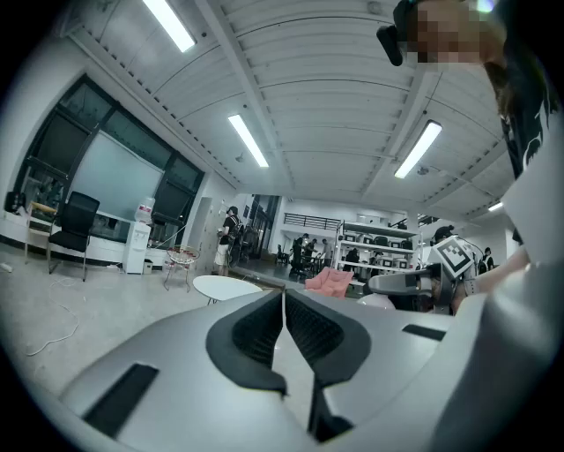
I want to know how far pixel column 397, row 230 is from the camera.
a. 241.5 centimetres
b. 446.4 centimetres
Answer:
a. 241.5 centimetres
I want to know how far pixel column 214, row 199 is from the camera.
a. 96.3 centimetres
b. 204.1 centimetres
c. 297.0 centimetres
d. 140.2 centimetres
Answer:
c. 297.0 centimetres
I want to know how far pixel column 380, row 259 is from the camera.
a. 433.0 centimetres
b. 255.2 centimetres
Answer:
b. 255.2 centimetres
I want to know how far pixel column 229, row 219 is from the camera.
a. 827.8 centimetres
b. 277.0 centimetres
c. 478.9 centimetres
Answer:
b. 277.0 centimetres
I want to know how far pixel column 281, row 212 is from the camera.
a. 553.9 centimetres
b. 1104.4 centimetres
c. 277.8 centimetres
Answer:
a. 553.9 centimetres
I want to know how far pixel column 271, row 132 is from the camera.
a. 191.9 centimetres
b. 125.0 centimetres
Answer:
a. 191.9 centimetres
